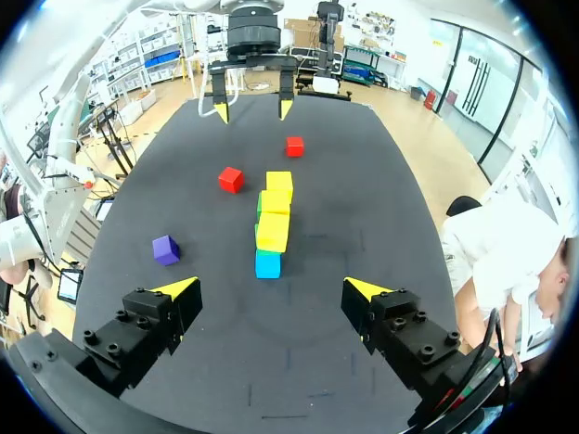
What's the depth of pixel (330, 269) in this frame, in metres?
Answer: 0.266 m
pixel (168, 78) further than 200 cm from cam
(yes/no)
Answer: yes
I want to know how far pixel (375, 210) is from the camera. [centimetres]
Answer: 33.0 cm
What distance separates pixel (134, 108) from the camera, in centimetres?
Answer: 181.6 cm
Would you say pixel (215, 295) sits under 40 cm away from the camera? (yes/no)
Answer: yes
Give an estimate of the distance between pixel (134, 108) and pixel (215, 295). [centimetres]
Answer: 310.8 cm
